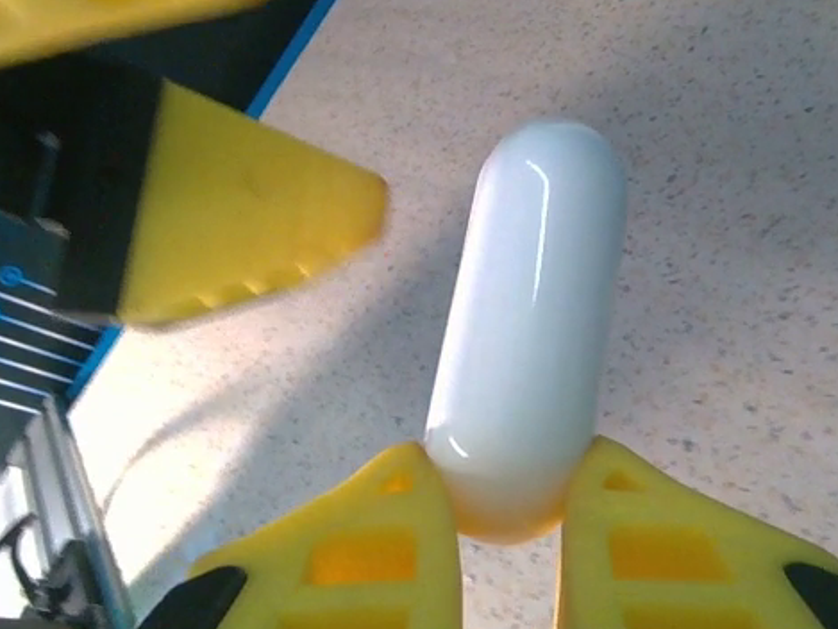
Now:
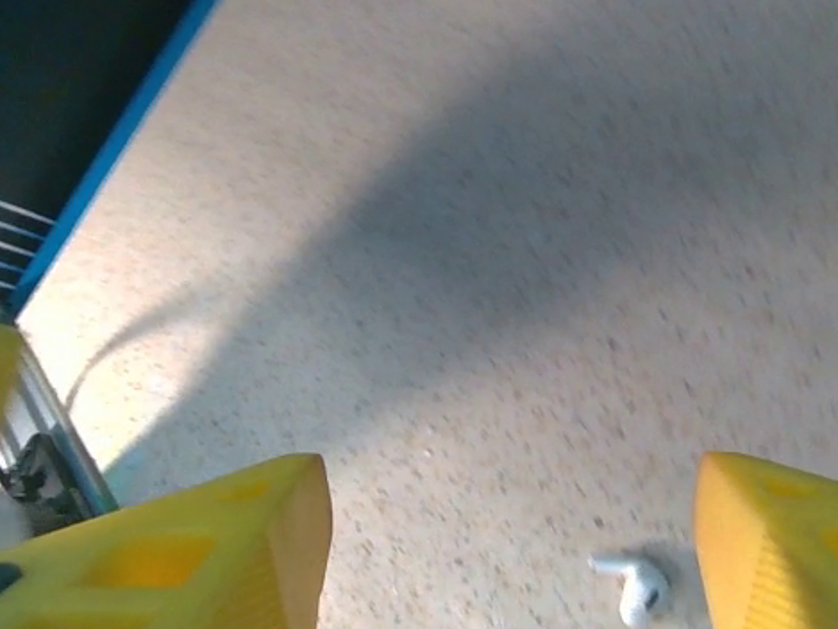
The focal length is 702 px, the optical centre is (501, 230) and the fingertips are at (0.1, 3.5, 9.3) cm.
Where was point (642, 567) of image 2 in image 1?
out of view
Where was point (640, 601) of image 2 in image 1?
out of view
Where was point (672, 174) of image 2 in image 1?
[753, 236]
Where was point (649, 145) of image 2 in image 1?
[723, 206]
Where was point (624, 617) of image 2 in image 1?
out of view
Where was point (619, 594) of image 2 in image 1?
out of view
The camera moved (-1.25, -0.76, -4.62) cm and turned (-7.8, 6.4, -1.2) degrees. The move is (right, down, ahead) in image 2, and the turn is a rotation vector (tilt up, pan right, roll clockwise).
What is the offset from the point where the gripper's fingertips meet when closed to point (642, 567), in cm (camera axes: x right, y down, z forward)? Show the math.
In image 1: out of view, so can't triangulate
Estimated depth: about 26.5 cm
Right of the camera = (x - centre x) * depth / focal length = (642 - 501) * 26.5 / 702 = 5.3 cm
Down from the camera = (y - centre y) * depth / focal length = (567 - 230) * 26.5 / 702 = 12.7 cm
Offset = (right, down, depth) - fingertips = (5.3, 12.7, 26.5) - (0.1, 3.5, 9.3) = (5.2, 9.2, 17.2) cm
Is that point where the fingertips would close? no
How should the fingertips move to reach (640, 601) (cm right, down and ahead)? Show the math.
In image 1: out of view, so can't triangulate
Estimated depth: about 25.5 cm
Right of the camera = (x - centre x) * depth / focal length = (640 - 501) * 25.5 / 702 = 5.0 cm
Down from the camera = (y - centre y) * depth / focal length = (601 - 230) * 25.5 / 702 = 13.5 cm
Offset = (right, down, depth) - fingertips = (5.0, 13.5, 25.5) - (0.1, 3.5, 9.3) = (4.9, 10.0, 16.2) cm
Is that point where the fingertips would close? no
